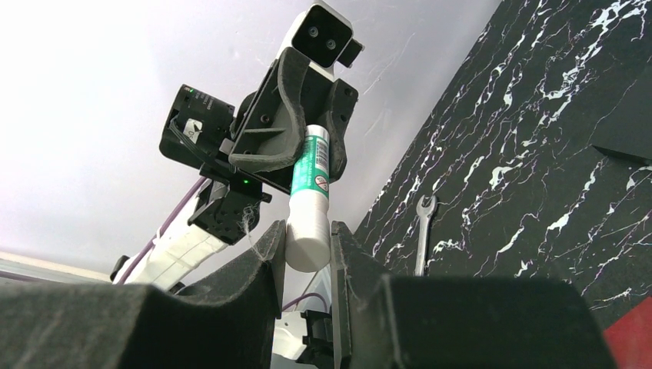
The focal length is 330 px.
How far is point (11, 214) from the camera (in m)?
0.68
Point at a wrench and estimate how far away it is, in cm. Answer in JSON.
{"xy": [424, 211], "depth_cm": 62.4}
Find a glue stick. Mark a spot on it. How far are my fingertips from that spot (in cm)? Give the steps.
Where the fingertips would meet: pixel (308, 227), depth ≈ 14.9 cm
Glue stick: pixel (308, 227), depth ≈ 13.8 cm
Ahead = object depth - fingertip depth = 13.8 - 14.9 = -1.1 cm
Right of the fingertips ≈ 0.0 cm
Down from the fingertips ≈ -0.1 cm
Total distance = √(ahead² + right² + down²) = √((-1.1)² + 0.0² + (-0.1)²) = 1.1 cm
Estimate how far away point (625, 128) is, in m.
0.36
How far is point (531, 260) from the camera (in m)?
0.42
